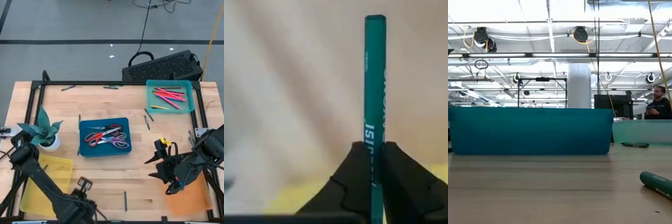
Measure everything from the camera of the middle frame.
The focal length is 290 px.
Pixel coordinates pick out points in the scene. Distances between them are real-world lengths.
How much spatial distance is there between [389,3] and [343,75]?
0.056 m

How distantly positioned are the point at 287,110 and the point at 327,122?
0.108 feet

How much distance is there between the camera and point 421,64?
7.06 inches

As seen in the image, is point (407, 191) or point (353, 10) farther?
point (353, 10)

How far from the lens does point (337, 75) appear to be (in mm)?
199

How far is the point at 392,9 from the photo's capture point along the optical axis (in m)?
0.169

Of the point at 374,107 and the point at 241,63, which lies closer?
the point at 374,107

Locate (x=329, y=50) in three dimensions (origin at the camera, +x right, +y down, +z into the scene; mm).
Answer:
(-4, -42, 193)

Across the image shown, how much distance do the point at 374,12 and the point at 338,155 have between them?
0.114 m

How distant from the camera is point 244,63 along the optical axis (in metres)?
0.217

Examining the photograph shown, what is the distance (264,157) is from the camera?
255 mm

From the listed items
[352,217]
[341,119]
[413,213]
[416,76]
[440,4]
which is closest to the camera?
[352,217]

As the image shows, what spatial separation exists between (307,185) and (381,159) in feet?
0.574

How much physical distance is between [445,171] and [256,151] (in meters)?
0.159

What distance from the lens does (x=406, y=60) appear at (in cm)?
18.1

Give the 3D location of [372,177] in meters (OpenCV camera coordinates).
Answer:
(0.012, 0.022, 0.095)

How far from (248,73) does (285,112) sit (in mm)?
41

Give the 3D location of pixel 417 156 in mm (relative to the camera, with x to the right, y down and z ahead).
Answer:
(61, 33, 210)

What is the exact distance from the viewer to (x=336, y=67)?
197mm

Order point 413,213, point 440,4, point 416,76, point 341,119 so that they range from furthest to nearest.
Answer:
point 341,119
point 416,76
point 440,4
point 413,213

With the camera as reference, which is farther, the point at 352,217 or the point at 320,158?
the point at 320,158

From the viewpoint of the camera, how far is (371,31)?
95 mm

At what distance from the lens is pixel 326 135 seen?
225 millimetres
